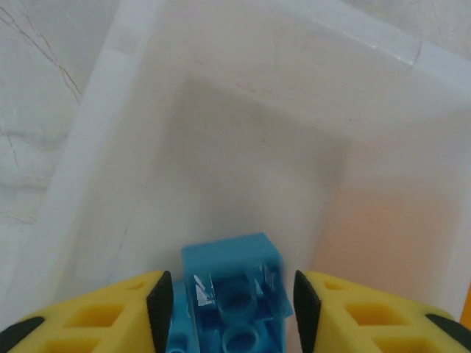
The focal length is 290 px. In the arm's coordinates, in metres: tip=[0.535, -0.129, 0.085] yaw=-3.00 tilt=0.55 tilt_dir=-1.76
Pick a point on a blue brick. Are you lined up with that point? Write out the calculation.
Blue brick: at (238, 298)
Going straight down, the gripper lands at: (222, 269)
Gap right in the image ≈ 0.006 m
Gap up in the image ≈ -0.011 m
Image right, in the arm's axes = (cos(yaw), sin(yaw)) = (cos(-3.00), sin(-3.00)) = (-0.990, -0.141)
Image up, in the arm's axes = (-sin(yaw), cos(yaw)) = (0.141, -0.990)
Move = gap right × image right + gap up × image up = 0.006 × (-0.990, -0.141) + (-0.011) × (0.141, -0.990) = (-0.007, 0.010) m
Goal = tip + move = (0.535, -0.129) + (-0.007, 0.010) = (0.528, -0.119) m
Distance to move = √((-0.007)² + 0.010²) = 0.012 m
Lined up (within 0.02 m)? 0.012 < 0.02, so yes
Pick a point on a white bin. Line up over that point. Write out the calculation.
White bin: at (299, 121)
Going straight down, the gripper lands at: (222, 269)
Gap right in the image ≈ 0.047 m
Gap up in the image ≈ 0.069 m
Image right, in the arm's axes = (cos(yaw), sin(yaw)) = (cos(-3.00), sin(-3.00)) = (-0.990, -0.141)
Image up, in the arm's axes = (-sin(yaw), cos(yaw)) = (0.141, -0.990)
Move = gap right × image right + gap up × image up = 0.047 × (-0.990, -0.141) + 0.069 × (0.141, -0.990) = (-0.037, -0.075) m
Goal = tip + move = (0.535, -0.129) + (-0.037, -0.075) = (0.498, -0.204) m
Distance to move = √((-0.037)² + (-0.075)²) = 0.084 m
Lined up before the move (within 0.02 m)? 0.084 ≥ 0.02, so no
